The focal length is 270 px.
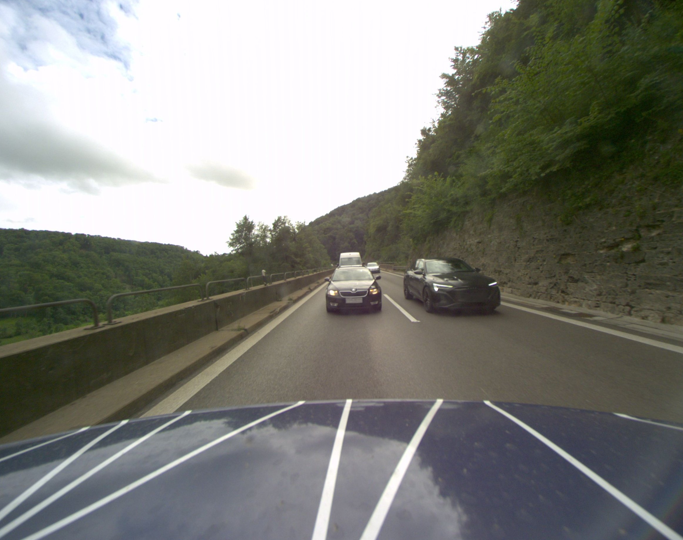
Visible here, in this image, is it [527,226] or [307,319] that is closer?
[307,319]

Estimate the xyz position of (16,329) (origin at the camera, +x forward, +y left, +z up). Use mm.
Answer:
(2804, 3244, -594)

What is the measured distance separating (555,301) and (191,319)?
388 inches

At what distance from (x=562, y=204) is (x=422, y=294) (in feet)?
17.3

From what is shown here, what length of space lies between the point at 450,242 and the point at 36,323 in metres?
18.9

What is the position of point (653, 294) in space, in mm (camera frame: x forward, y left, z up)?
(5441, -6569, -517)

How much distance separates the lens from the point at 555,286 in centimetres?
813

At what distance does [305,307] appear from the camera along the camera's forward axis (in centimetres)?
1057

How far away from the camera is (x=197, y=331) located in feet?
18.0

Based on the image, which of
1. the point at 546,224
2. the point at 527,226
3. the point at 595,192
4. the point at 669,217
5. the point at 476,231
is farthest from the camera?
the point at 476,231

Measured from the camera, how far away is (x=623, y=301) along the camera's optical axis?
6.03 m

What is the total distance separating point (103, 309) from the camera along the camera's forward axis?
369 centimetres

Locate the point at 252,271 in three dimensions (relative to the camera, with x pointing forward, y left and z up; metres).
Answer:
(76.17, 24.89, -0.43)

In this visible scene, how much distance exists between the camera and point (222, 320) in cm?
650

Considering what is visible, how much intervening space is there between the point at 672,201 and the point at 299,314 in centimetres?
966

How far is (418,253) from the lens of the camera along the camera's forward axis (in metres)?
26.8

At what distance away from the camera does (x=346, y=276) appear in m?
11.0

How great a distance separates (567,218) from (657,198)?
2.38m

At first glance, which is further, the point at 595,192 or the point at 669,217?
the point at 595,192

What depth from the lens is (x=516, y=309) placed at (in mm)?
8397

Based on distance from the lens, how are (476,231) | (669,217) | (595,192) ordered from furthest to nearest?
1. (476,231)
2. (595,192)
3. (669,217)

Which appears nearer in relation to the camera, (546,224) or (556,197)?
(556,197)

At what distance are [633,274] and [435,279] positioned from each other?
4601 mm
